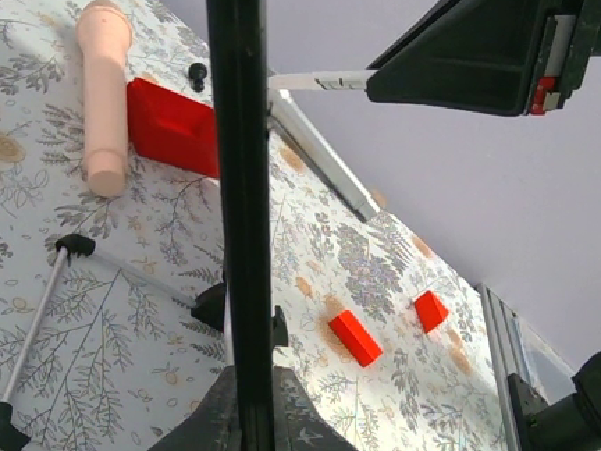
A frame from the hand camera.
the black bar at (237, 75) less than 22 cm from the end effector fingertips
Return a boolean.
True
